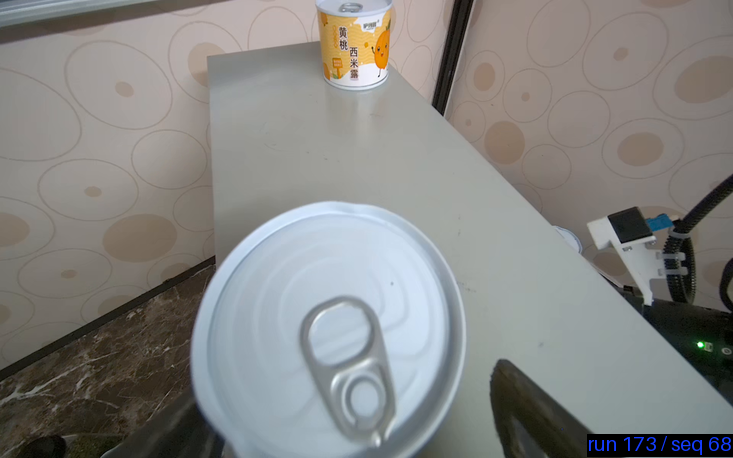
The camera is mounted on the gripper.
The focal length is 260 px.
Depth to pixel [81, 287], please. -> 45.8 cm
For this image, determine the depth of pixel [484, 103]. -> 65.4 cm
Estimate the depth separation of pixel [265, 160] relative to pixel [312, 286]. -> 12.6 cm
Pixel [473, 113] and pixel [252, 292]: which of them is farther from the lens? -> pixel [473, 113]
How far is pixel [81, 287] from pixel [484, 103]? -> 92.6 cm
